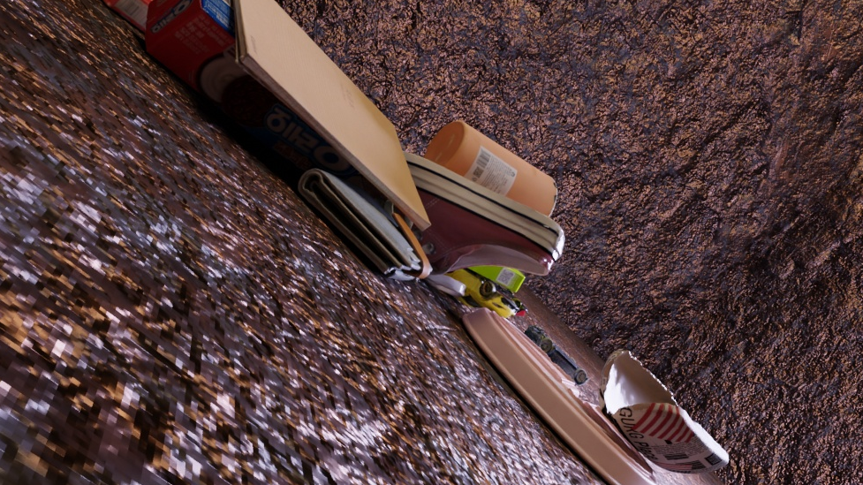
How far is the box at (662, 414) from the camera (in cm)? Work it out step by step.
Edge pixels: (610, 354), (718, 469)
Actual span ≈ 13.9 cm
Apparent span = √((718 - 610)² + (469 - 354)²) = 158 px
Focal length ≈ 810 px
Distance = focal length · actual span / apparent span = 810 · 13.9 / 158 = 71.3 cm
